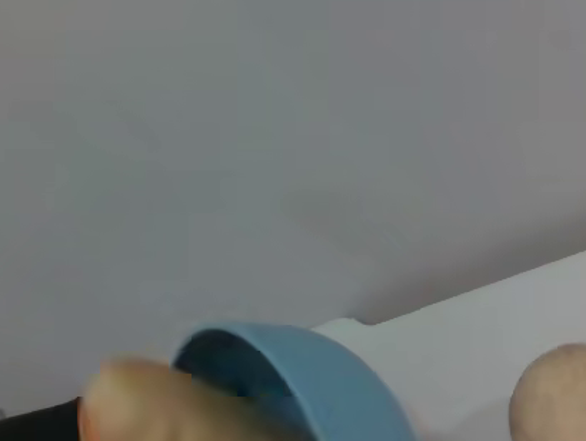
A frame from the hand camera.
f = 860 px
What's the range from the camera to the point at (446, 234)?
I'd estimate 22 inches.
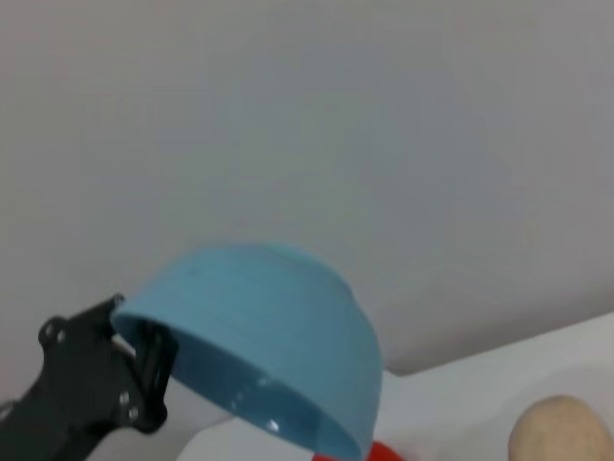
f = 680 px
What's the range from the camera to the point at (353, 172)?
I'd estimate 21 inches.
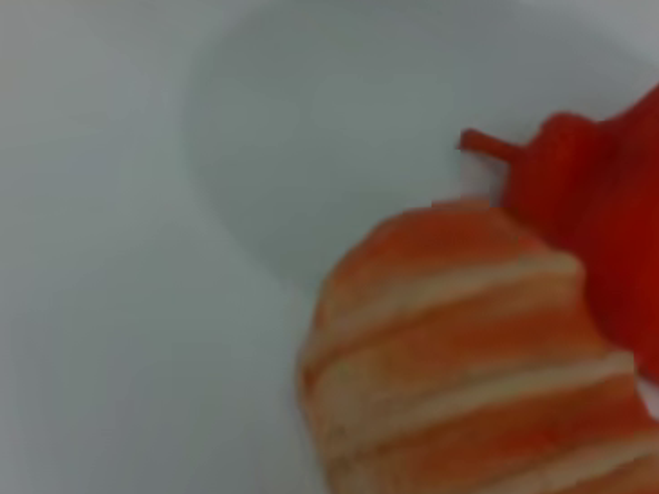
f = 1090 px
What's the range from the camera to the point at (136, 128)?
I'd estimate 10 inches.
